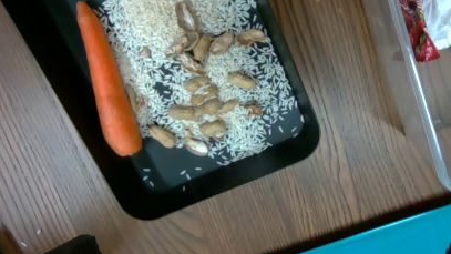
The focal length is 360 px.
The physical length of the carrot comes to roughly 13 centimeters.
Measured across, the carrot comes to 2 centimeters.
